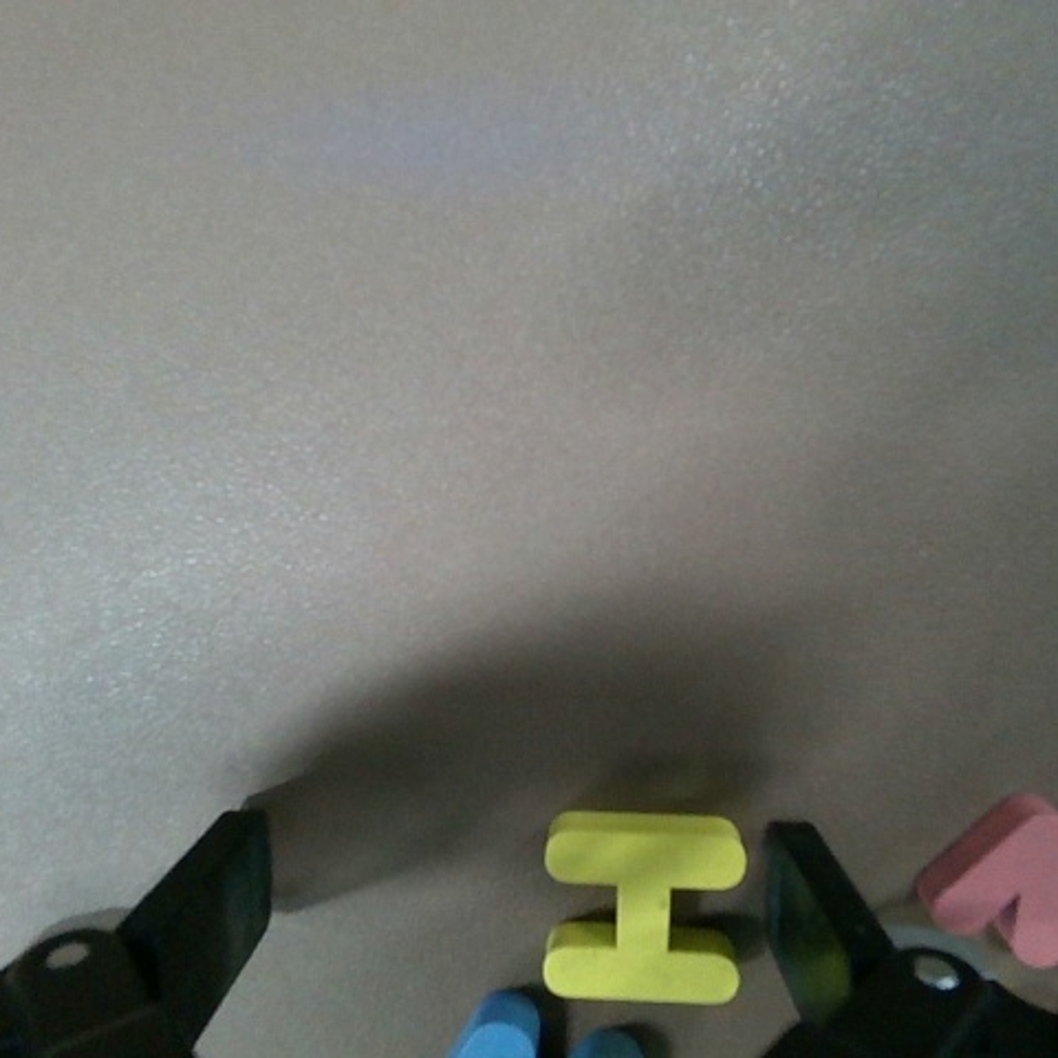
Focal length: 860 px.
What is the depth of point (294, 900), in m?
0.147
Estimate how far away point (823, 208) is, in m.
0.125
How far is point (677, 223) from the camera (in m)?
0.126
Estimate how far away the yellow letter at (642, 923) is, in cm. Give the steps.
Physical size: about 3.1 cm
Endpoints: (640, 1002), (647, 813)
Apparent size = sqrt((647 - 640)^2 + (1002 - 813)^2) = 189 px
Distance = focal length * physical size / apparent size = 860 * 3.1 / 189 = 14.1 cm
